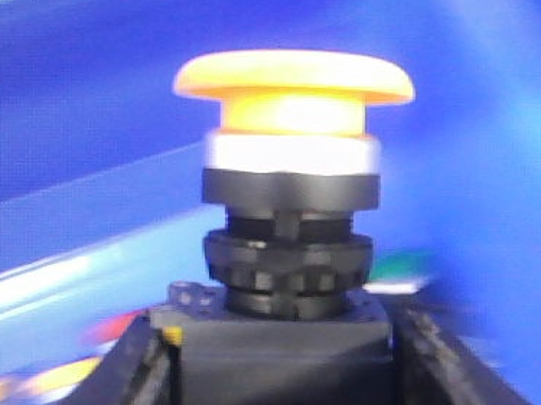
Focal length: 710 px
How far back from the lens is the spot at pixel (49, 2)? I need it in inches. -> 11.8 inches.
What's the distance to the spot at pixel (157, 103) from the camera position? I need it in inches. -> Its depth is about 15.3 inches.
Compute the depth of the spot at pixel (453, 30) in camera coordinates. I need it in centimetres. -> It's roughly 31.1 centimetres from the lens.
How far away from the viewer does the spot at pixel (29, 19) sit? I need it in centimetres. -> Roughly 30.4 centimetres from the viewpoint.
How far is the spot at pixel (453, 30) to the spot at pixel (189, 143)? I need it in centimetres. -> roughly 18.8 centimetres
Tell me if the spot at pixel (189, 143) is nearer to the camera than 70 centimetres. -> Yes.
